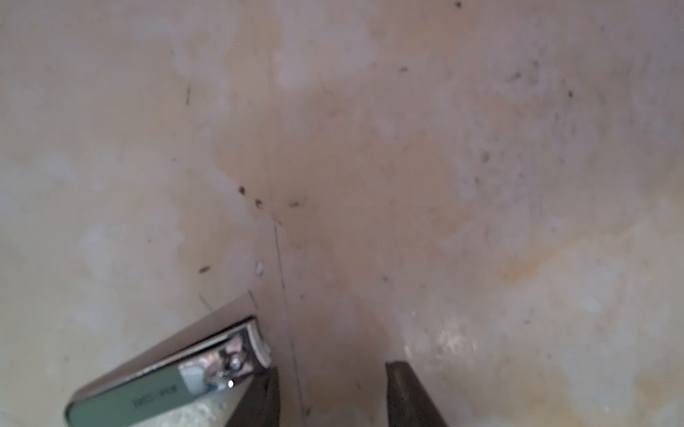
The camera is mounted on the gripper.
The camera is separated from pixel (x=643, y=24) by 4.2 in.
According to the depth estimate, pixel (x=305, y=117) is 3.8 in from the camera.
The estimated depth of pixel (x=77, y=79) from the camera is 3.5 in.
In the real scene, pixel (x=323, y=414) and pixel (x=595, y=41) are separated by 5.2 in, point to point.
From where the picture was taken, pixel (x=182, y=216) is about 3.8 in away.
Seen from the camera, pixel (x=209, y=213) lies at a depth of 3.8 in.
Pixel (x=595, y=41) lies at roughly 4.1 in from the camera.
